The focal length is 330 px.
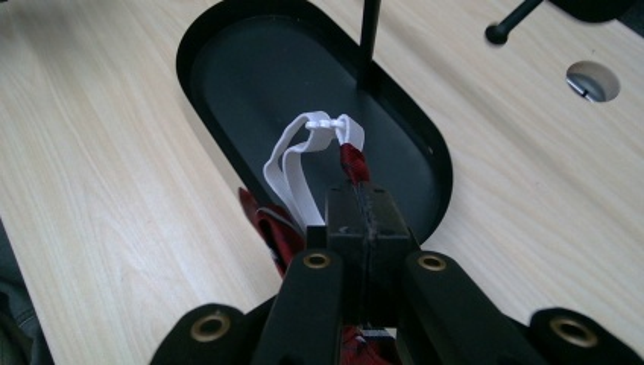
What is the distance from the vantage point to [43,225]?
0.917 ft

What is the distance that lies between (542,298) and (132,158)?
1.189 ft

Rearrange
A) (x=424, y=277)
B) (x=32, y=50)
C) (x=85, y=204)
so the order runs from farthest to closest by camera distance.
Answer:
(x=32, y=50), (x=85, y=204), (x=424, y=277)

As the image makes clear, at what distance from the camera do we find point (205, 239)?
0.272 metres

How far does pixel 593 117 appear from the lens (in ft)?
1.000

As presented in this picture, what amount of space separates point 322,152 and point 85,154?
0.220 metres

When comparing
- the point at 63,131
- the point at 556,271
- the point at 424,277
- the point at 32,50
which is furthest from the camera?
the point at 32,50

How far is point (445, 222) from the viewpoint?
10.71 inches

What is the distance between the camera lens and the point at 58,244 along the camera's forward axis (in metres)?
0.274

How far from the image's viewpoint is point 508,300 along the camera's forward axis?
9.81 inches

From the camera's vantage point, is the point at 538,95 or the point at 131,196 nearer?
the point at 131,196

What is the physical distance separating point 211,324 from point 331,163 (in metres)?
0.240

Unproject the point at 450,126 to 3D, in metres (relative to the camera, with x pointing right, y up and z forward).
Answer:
(0.119, 0.051, 0.305)

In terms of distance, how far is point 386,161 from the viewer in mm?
289

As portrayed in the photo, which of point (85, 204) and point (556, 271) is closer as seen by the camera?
point (556, 271)

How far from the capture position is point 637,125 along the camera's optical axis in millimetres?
301

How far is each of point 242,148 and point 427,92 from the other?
18.5 cm

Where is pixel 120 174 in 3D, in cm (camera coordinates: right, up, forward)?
(-18.1, 0.7, 29.6)

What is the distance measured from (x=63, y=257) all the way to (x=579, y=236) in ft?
1.384

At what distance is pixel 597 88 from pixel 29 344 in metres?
0.560

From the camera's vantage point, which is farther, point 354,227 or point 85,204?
point 85,204

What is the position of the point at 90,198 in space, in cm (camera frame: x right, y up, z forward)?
(-20.3, -1.4, 28.8)

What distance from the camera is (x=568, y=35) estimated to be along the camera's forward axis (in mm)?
340
